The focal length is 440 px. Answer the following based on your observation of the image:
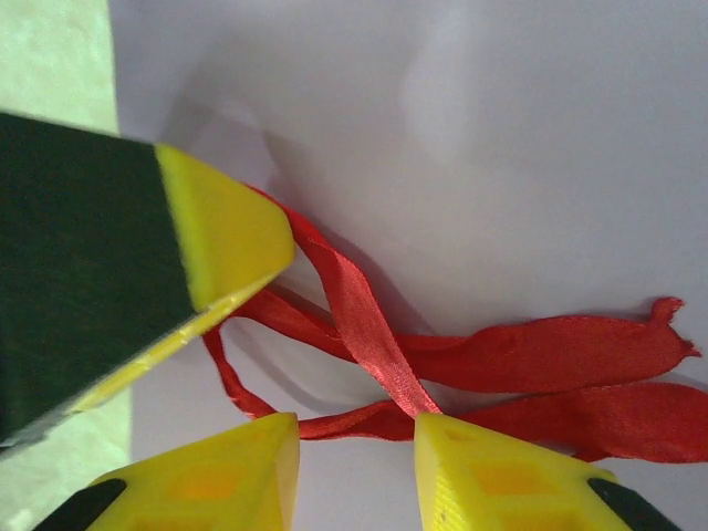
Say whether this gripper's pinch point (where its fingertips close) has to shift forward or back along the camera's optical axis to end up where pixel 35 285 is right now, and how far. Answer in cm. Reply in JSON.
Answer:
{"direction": "back", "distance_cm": 1.9}

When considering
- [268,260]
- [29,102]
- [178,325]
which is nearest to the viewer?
[178,325]

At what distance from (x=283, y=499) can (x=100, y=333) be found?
1.74 inches

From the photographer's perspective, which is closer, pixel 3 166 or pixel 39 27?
pixel 3 166

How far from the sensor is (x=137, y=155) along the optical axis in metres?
0.086

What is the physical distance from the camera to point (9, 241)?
0.242 feet

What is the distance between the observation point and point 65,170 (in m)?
0.080

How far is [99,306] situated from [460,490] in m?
0.068

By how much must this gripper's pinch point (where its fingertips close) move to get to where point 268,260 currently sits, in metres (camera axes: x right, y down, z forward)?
(-0.022, -0.038, 0.014)

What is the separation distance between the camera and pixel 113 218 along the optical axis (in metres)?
0.081

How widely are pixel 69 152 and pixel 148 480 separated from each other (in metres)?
0.060

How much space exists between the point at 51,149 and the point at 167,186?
0.068 ft

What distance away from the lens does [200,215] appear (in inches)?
3.50

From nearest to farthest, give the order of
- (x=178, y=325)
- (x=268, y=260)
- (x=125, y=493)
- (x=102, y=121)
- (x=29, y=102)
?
(x=125, y=493) < (x=178, y=325) < (x=268, y=260) < (x=102, y=121) < (x=29, y=102)

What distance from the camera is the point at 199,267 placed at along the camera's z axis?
0.283 ft

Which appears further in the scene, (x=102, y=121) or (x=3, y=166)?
(x=102, y=121)

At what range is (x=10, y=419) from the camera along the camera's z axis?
0.070m

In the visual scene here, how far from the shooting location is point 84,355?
0.247 ft

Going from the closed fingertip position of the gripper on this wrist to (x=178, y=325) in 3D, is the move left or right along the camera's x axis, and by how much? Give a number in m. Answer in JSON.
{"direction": "left", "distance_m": 0.034}

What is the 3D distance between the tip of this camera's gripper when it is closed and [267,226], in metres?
0.055

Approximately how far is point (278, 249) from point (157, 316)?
0.127ft

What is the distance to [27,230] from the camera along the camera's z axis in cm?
7.5

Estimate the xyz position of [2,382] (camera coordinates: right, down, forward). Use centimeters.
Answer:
(-5.7, 1.8, 7.0)

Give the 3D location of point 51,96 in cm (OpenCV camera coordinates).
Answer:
(-17.8, -10.2, 25.3)

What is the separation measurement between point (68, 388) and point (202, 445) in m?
0.025

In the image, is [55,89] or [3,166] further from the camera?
[55,89]

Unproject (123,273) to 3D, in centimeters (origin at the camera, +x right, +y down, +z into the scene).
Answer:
(-4.3, 0.1, 8.0)
